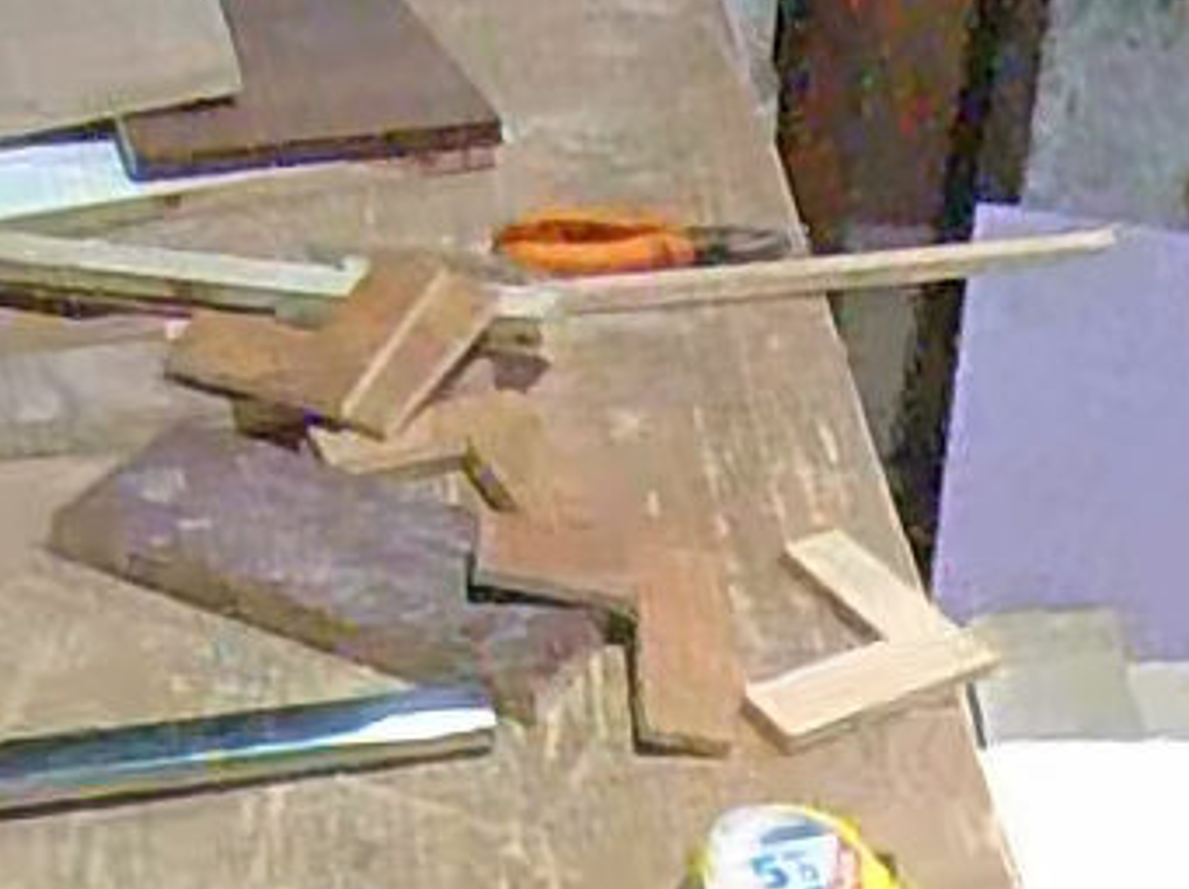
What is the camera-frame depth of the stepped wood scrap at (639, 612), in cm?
77.0
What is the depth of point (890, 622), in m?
0.780
